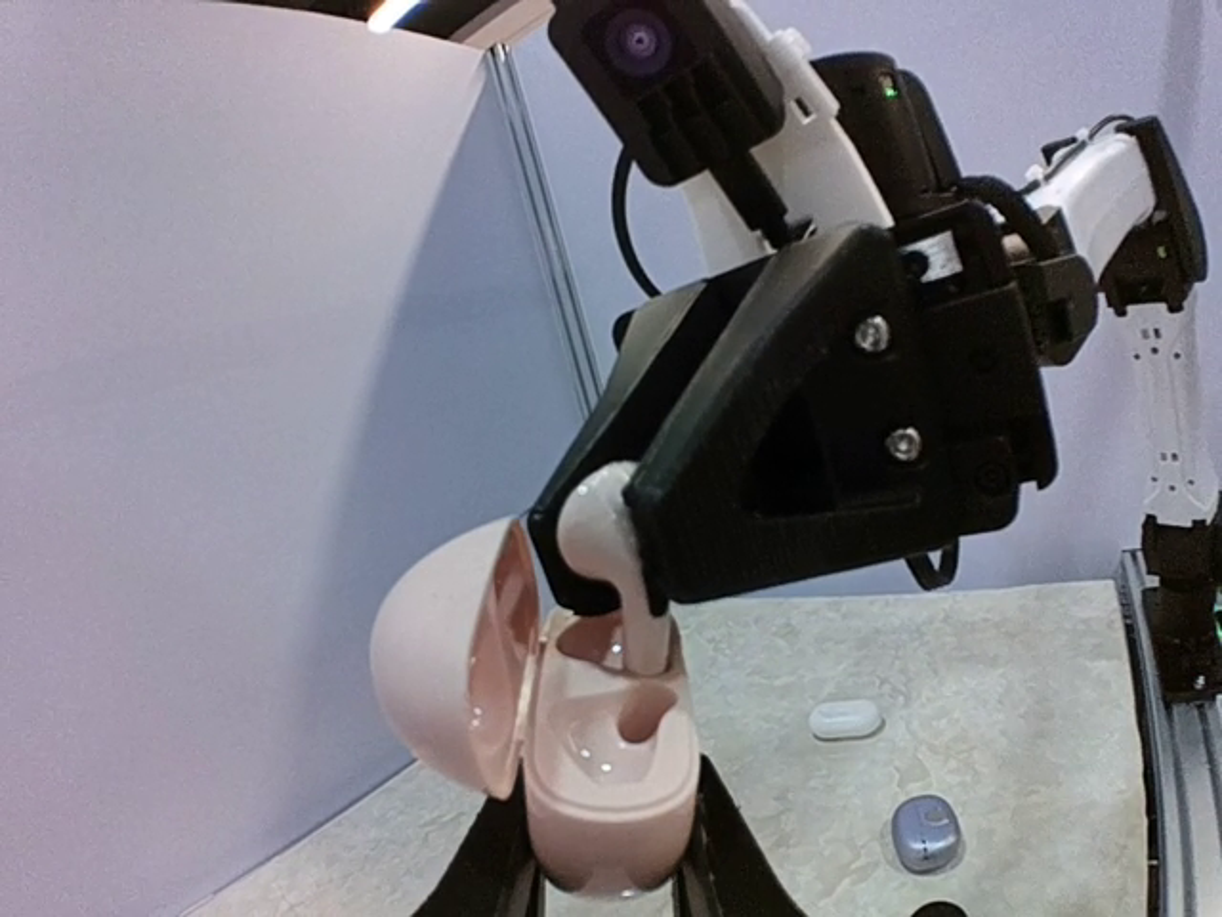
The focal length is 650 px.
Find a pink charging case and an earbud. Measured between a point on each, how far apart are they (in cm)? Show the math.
Pink charging case: pixel (485, 688), depth ≈ 6.9 cm
Earbud: pixel (596, 535), depth ≈ 8.0 cm
Gap across the image ≈ 2.0 cm
Depth gap = 8.0 - 6.9 = 1.1 cm
Distance = √(gap across the image² + depth gap²) = √(2.0² + 1.1²) = 2.3 cm
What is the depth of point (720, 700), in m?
0.645
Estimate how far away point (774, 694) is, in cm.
62.9
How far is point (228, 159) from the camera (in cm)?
58.7
